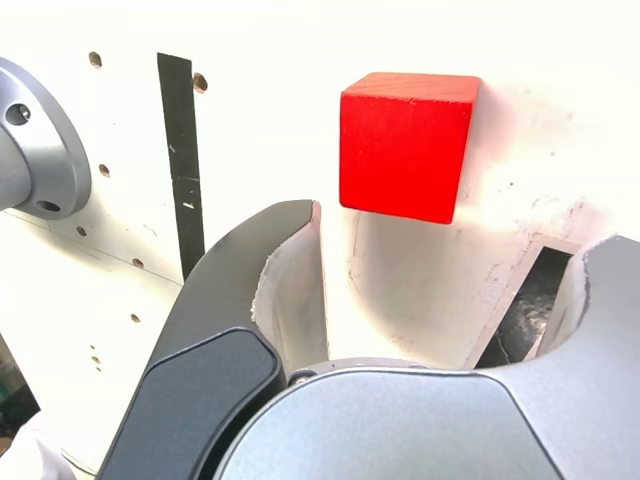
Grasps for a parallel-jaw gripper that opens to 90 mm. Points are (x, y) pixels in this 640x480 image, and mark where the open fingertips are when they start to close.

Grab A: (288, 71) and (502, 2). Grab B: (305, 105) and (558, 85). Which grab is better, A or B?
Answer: B

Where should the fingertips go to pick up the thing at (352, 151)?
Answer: [[337, 126], [500, 143]]

